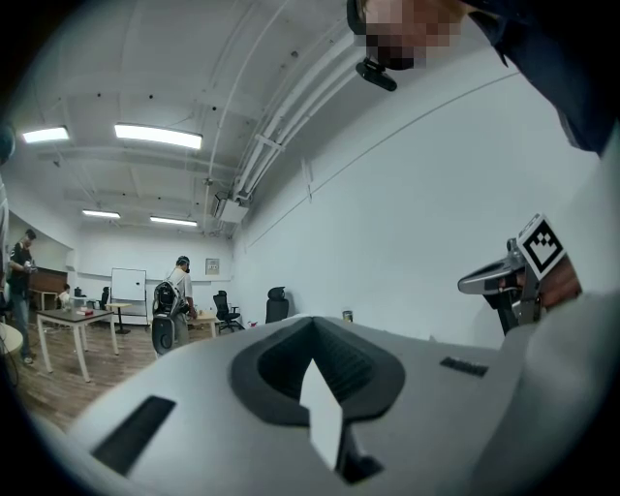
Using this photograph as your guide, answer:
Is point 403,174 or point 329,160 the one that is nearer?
point 403,174

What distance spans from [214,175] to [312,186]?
7.278 feet

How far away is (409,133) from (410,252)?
843 mm

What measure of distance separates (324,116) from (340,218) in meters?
1.432

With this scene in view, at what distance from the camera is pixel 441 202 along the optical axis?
0.638m

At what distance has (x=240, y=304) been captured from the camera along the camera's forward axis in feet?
11.978

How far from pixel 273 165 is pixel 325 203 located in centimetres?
178.7

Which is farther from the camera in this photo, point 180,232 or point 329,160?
point 180,232

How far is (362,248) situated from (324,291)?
1.802 feet

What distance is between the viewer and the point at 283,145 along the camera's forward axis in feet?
4.840

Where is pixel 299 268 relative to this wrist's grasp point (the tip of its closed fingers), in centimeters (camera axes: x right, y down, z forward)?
(-12.1, 19.0, 152.1)

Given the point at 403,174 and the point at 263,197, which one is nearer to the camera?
the point at 403,174

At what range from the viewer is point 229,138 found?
74.67 inches

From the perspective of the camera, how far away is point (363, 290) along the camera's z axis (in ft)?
3.289

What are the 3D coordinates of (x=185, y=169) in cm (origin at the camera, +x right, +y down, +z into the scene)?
(-226.2, -143.0, 197.9)

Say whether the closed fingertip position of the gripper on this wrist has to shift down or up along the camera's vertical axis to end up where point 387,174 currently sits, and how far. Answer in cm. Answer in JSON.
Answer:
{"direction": "up", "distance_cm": 56.8}

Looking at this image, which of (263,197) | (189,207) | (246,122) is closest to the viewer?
(246,122)

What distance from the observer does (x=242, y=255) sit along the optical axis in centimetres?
357.3

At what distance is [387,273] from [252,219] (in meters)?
3.011

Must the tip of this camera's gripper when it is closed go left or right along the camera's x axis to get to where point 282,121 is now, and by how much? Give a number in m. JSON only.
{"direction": "left", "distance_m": 0.306}

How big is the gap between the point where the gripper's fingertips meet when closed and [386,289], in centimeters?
93.8

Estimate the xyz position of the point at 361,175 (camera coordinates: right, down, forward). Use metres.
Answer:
(0.418, -0.577, 1.067)

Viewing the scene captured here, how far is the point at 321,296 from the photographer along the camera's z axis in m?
1.340

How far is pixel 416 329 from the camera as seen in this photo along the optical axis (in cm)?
68.8

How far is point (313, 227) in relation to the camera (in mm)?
1497

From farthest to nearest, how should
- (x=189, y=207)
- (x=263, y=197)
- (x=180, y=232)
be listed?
(x=180, y=232), (x=189, y=207), (x=263, y=197)

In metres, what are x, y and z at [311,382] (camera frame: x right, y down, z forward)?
(0.007, 0.538, 0.457)
